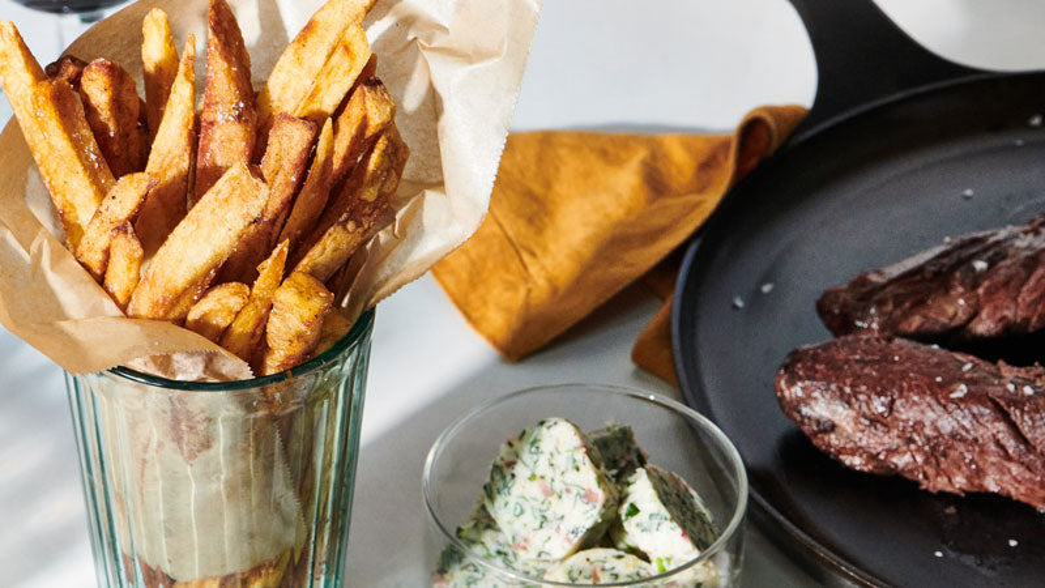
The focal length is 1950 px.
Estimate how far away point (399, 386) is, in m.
0.669
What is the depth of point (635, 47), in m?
0.907
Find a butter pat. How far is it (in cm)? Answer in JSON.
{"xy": [550, 491], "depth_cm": 53.4}
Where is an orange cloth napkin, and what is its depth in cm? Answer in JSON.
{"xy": [594, 226], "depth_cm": 73.7}
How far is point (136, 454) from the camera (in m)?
0.494
